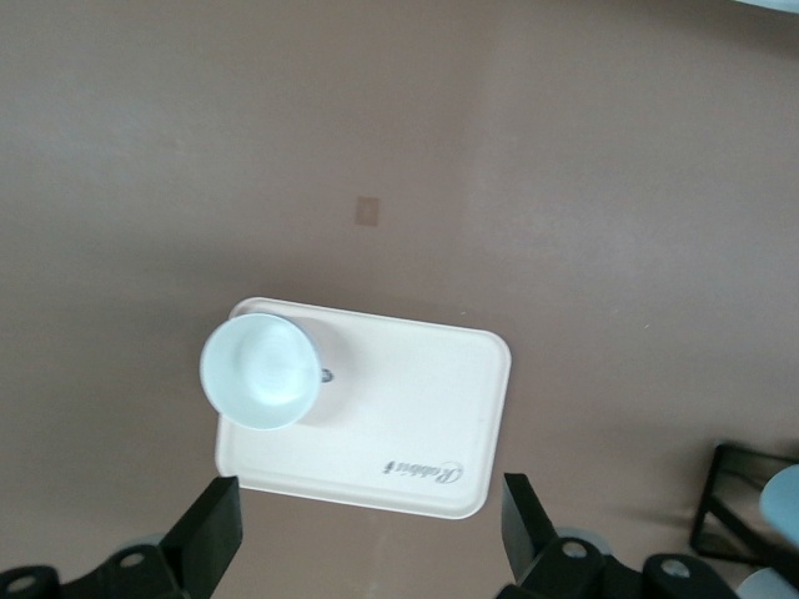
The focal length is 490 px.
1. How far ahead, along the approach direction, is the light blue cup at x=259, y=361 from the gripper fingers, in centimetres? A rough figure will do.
35 centimetres
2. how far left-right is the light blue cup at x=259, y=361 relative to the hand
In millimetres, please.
left 145 millimetres
